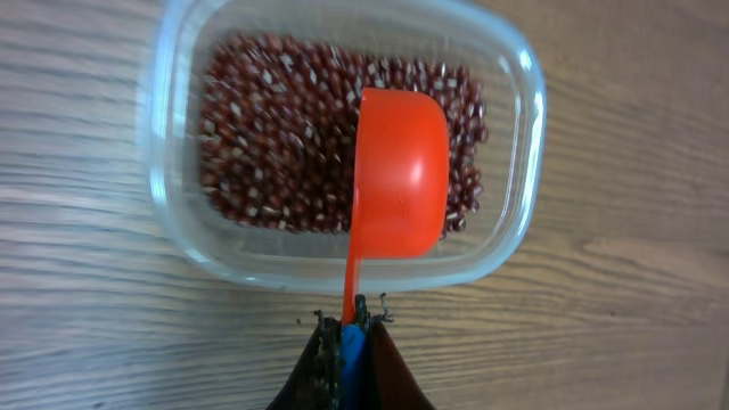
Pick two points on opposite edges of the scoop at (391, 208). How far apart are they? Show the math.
True size ≈ 3.0 cm
Edge pixels: (353, 205), (444, 213)
Apparent size = √((444 - 353)² + (213 - 205)²) = 91 px
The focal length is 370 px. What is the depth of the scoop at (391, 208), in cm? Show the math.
Distance = focal length · true size / apparent size = 370 · 3.0 / 91 = 12.2 cm
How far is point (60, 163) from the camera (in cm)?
16.4
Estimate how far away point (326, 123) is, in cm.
17.5
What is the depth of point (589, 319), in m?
0.304
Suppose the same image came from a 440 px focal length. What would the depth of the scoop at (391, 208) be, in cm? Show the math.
Distance = focal length · true size / apparent size = 440 · 3.0 / 91 = 14.5 cm
